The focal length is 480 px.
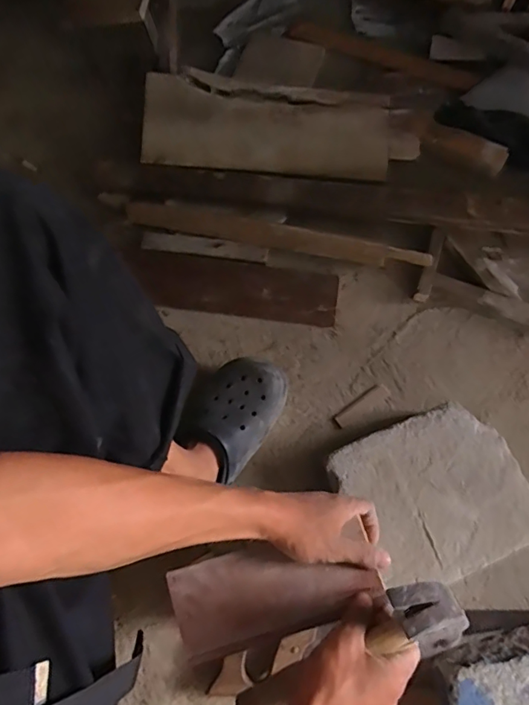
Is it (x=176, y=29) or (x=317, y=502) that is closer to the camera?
(x=317, y=502)

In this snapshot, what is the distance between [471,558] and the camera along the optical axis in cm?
60.1

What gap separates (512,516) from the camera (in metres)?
0.615

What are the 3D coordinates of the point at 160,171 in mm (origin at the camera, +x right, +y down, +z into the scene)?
(-177, -307, 822)

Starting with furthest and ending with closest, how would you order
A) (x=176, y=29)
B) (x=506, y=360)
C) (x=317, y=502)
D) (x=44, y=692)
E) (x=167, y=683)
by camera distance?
(x=176, y=29), (x=506, y=360), (x=167, y=683), (x=317, y=502), (x=44, y=692)

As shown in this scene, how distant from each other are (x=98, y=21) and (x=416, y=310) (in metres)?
0.676

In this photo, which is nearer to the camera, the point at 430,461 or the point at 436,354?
the point at 430,461

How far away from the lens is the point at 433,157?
852 millimetres

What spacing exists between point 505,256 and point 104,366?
69.0cm

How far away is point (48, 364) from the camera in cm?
30.4

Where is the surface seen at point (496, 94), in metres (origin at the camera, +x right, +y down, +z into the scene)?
(0.415, -0.461, 0.866)

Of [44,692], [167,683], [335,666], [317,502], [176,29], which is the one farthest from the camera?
[176,29]

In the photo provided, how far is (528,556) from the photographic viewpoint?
0.668 m

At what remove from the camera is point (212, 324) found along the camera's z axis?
77.2 cm

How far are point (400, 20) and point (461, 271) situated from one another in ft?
1.840

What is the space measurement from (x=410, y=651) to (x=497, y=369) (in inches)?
18.30

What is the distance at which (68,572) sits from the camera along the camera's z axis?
313mm

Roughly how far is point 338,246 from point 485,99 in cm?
41.1

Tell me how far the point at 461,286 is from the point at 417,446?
0.917 feet

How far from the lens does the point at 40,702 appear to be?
12.88 inches

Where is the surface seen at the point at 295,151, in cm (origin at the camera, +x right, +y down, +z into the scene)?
(5.4, -34.8, 83.7)

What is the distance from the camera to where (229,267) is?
78.6cm

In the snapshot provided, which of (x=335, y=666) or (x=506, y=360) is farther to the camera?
(x=506, y=360)
